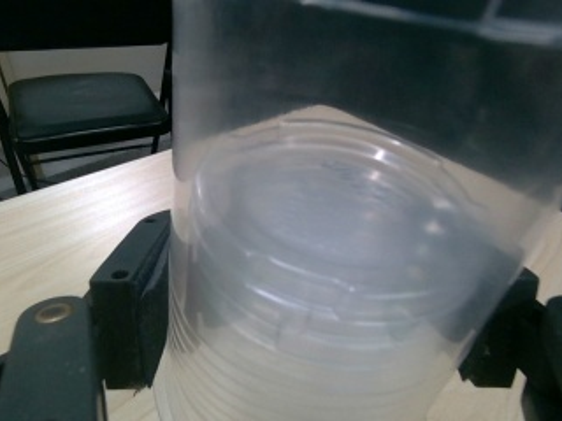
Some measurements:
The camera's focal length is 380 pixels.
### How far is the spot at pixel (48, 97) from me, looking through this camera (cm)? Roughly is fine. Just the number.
96

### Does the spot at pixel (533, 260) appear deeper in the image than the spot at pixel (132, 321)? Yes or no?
Yes.

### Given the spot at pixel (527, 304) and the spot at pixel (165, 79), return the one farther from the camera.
spot at pixel (165, 79)

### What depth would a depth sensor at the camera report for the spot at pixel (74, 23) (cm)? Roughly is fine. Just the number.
76

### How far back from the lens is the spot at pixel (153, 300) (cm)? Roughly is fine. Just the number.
7

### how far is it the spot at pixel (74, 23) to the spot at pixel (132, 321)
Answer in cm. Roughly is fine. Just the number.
90

